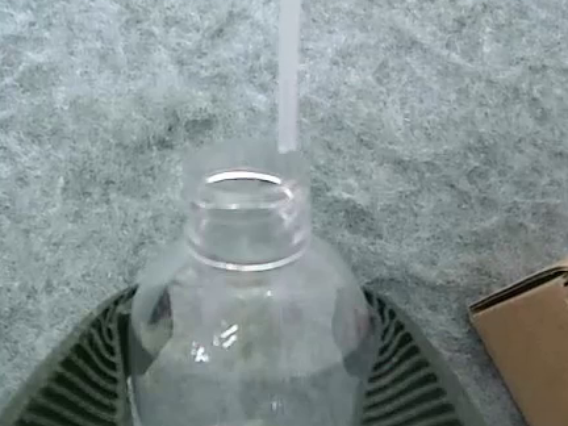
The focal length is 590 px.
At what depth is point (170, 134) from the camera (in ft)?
0.648

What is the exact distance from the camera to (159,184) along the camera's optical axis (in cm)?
19.1

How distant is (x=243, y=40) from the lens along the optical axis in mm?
217

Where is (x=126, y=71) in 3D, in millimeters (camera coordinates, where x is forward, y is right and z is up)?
(203, -54, 49)

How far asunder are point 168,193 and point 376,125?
0.079 metres

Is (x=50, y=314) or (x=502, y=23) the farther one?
(x=502, y=23)

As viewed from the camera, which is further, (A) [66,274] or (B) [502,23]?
(B) [502,23]

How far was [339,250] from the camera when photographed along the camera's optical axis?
19.5cm

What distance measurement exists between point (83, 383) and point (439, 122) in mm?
163

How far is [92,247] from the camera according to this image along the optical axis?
7.05 inches

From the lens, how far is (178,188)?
0.626ft

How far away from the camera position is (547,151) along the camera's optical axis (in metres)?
0.223

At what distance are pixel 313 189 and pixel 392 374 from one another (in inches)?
4.01

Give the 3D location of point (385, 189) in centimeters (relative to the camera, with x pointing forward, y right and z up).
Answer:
(20.7, 3.6, 0.8)

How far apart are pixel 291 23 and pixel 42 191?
0.357ft

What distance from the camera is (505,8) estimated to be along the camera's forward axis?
0.244 meters
